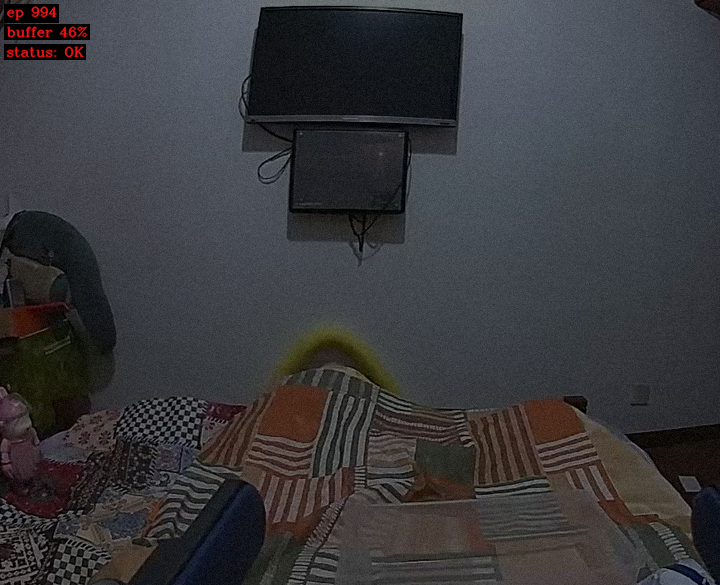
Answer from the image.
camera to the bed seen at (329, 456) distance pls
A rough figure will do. 0.9 metres
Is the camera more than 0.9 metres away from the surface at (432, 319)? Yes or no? yes
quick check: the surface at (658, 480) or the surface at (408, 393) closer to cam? the surface at (658, 480)
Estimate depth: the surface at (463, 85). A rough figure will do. 1.7 metres
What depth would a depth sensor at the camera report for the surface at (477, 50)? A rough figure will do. 1.7 metres
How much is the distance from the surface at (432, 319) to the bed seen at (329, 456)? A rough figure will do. 1.1 metres
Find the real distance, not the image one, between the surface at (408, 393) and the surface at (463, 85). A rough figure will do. 1.1 metres
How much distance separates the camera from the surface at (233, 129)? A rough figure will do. 1.7 metres
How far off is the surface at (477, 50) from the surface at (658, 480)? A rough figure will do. 1.6 metres
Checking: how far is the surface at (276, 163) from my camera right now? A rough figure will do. 1.8 metres
